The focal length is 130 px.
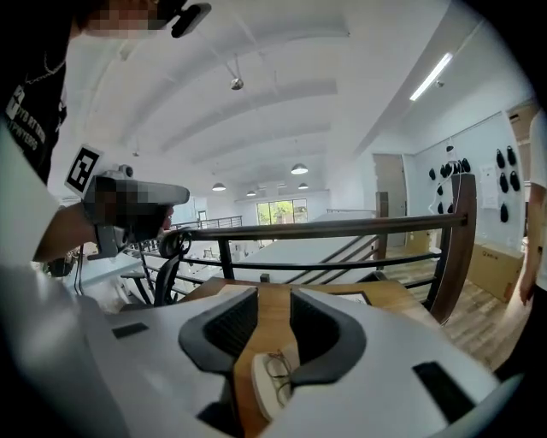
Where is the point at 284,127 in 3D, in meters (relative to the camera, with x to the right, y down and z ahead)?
(0.318, -2.765, 3.259)

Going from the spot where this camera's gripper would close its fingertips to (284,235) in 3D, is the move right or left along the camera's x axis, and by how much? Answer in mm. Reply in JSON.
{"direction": "right", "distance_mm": 61}

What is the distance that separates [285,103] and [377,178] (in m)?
2.734

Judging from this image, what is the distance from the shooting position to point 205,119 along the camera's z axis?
2.523m

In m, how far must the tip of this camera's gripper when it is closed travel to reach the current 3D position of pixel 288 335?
0.348

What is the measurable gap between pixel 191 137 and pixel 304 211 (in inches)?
219.53

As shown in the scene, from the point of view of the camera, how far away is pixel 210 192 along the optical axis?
227.41 inches

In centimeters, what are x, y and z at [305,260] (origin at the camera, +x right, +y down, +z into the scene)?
(53.6, 62.5, 206.3)

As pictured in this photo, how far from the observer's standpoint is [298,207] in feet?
21.034

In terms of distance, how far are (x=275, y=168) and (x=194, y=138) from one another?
3.673 m

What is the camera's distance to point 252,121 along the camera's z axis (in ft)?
9.463

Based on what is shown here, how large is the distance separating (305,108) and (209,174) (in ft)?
15.635

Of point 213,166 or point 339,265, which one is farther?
point 213,166

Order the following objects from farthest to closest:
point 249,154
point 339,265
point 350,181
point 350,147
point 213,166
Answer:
point 213,166
point 249,154
point 350,181
point 350,147
point 339,265

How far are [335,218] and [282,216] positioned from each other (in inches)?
187.63

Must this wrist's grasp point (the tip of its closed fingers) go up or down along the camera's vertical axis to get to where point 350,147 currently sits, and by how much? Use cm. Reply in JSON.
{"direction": "up", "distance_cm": 159.9}

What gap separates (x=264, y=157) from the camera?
194.48 inches

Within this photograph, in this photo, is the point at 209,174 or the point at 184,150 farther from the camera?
the point at 209,174

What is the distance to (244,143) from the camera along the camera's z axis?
3852mm

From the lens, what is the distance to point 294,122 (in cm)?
305.0

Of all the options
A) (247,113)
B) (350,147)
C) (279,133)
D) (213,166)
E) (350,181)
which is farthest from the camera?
(213,166)

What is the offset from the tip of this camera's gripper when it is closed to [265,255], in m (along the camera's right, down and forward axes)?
(-0.135, 0.534, 2.176)

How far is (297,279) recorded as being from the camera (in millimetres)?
2060

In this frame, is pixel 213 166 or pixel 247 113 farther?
pixel 213 166

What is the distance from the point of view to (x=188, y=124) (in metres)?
2.526

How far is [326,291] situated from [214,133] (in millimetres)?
4387

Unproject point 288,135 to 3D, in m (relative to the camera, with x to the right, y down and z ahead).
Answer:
(0.482, -2.766, 3.624)
